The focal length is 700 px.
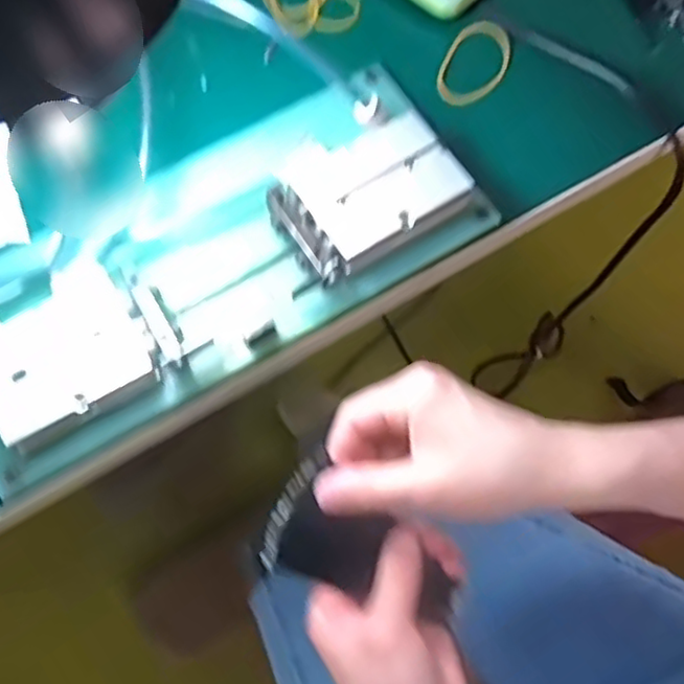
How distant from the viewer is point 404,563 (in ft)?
1.076

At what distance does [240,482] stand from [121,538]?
19.7 centimetres

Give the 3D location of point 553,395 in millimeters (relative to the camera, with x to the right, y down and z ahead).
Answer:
(314, 81, 1055)

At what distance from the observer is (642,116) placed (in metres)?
0.393

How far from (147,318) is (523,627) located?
1.247 ft

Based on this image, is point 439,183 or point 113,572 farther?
point 113,572

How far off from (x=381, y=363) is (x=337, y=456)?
31.32 inches

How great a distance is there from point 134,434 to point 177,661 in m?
0.811

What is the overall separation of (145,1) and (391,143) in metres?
0.159

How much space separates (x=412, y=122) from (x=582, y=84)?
0.351 feet

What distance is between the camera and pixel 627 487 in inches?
12.27

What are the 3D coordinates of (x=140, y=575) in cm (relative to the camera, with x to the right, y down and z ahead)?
(-29.5, 34.3, 99.2)

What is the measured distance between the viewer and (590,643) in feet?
1.660

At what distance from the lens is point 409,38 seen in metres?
0.419

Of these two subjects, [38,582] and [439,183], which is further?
[38,582]

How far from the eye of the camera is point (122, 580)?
974 mm

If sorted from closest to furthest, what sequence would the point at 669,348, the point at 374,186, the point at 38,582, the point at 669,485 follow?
the point at 669,485 < the point at 374,186 < the point at 38,582 < the point at 669,348

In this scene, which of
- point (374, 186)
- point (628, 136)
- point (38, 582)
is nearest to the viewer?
point (374, 186)

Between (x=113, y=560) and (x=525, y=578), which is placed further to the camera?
(x=113, y=560)

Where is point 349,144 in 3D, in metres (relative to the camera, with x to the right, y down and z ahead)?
(0.004, -0.099, 0.354)

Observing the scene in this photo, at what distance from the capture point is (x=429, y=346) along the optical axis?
3.742 ft

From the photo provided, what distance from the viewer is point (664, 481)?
0.314 meters

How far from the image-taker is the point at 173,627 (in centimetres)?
100.6
